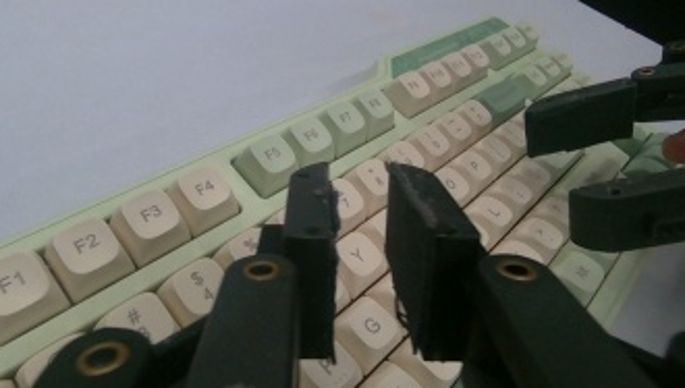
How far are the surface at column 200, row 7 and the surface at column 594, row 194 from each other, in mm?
244 millimeters
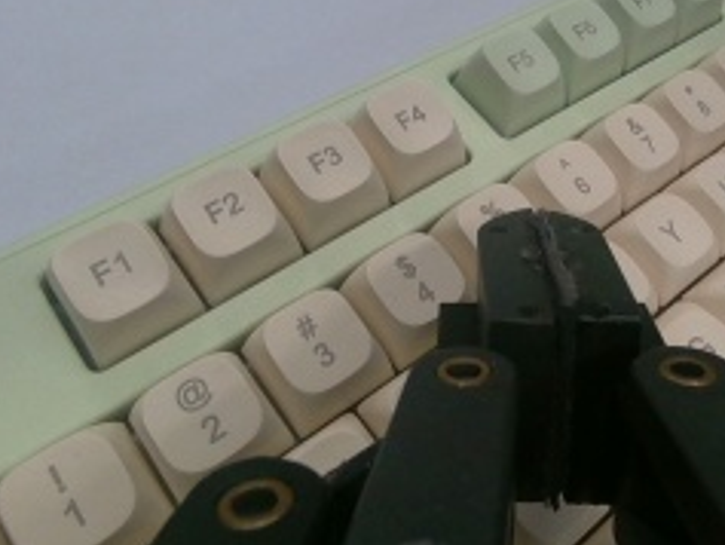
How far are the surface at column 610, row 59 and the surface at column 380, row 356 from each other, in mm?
84 millimeters
